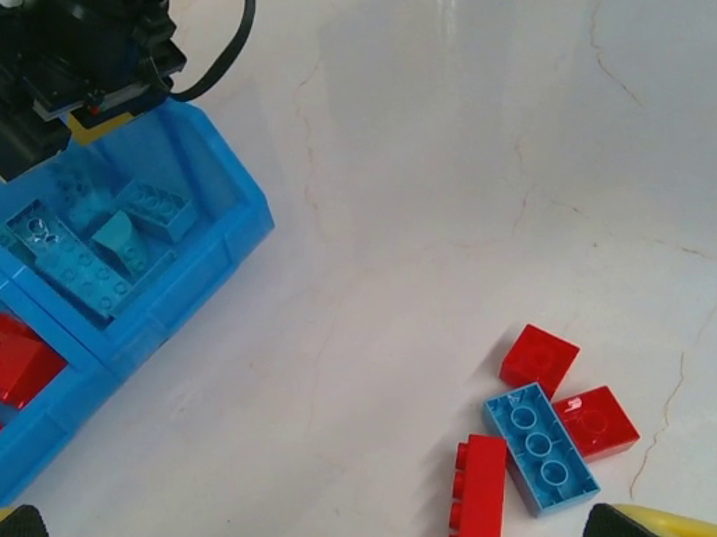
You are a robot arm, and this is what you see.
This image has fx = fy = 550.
[request] If the camera were pointing due south, would the red lego at (477,508) be east or west of the small red plastic brick at (596,420)?
[reply] east
[request] To guard the small red plastic brick at (596,420) against a sideways collision with the red lego at (477,508), on which side of the small red plastic brick at (596,420) should a bumper go, right or left?
[reply] left
